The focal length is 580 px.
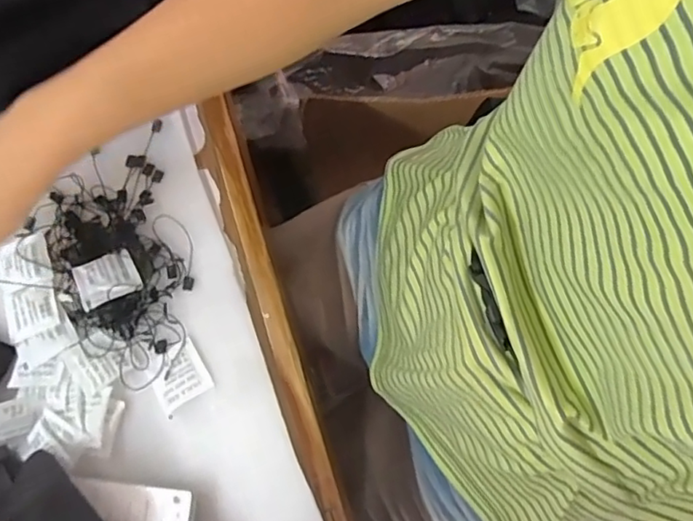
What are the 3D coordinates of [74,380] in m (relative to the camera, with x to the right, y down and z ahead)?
(-0.194, 0.085, 0.421)

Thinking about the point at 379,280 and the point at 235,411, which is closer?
the point at 235,411

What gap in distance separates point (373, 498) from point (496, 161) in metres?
0.309

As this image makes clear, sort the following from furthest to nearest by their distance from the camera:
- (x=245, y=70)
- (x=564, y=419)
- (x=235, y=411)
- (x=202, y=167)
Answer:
(x=202, y=167) > (x=235, y=411) > (x=245, y=70) > (x=564, y=419)

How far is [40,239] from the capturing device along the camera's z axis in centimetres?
45.6

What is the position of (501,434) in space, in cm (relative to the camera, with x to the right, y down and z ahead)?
(9.9, 11.1, 37.2)

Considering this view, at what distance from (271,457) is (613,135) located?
29.8 cm

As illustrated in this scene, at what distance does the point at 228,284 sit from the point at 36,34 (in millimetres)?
221

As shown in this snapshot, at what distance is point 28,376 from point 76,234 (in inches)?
4.27

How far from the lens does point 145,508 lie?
1.260ft

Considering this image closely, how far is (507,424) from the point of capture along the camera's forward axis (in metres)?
0.364

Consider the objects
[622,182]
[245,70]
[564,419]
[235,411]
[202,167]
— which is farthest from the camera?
[202,167]

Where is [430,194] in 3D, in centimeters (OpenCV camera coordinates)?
(6.4, -5.0, 44.3)

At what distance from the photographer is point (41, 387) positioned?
420 millimetres

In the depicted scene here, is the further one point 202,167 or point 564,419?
point 202,167

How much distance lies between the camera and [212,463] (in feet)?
1.331

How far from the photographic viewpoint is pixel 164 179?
0.465 metres

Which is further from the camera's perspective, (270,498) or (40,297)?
(40,297)

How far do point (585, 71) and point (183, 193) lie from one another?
1.027 feet

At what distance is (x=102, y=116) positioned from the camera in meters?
0.339

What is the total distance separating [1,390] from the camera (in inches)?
16.49

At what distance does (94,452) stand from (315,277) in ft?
0.820

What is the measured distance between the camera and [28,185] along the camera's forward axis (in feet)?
1.111
